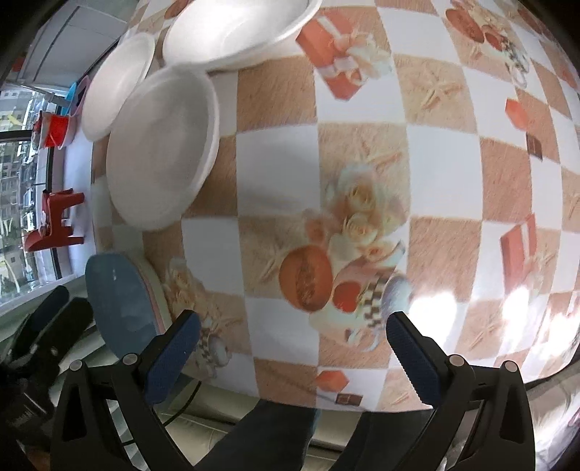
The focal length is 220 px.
the blue plate seen at (121, 308) depth (metres) ... 0.25
measured distance the surface at (260, 59) to the blue plate seen at (121, 308) (metres) ... 0.37
real distance the surface at (421, 88) to the surface at (407, 183) (metres) ... 0.10
lens-to-surface at (421, 88) distance (metres) ... 0.14
